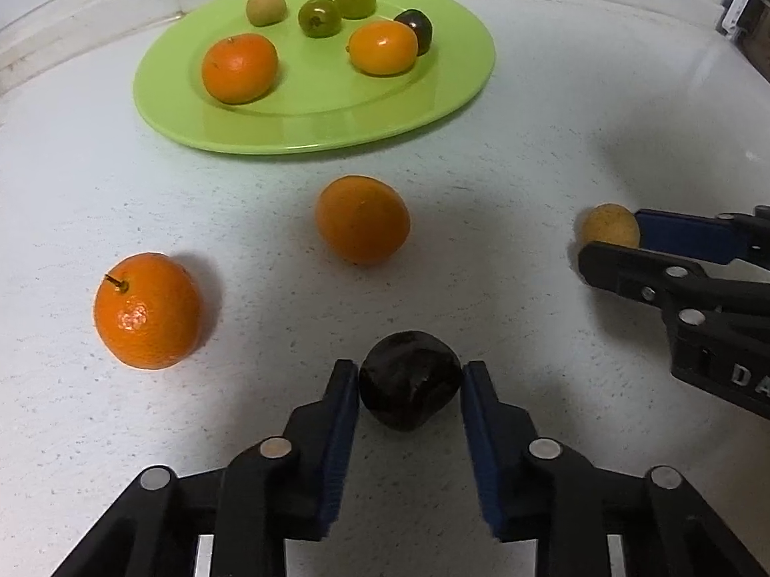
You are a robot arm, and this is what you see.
Tell me how wide the dark fruit at 408,376 is. (Unit: cm) ~2.9 cm
Can you tell how far the green plate is from the camera? (Unit: cm) ~19.4 cm
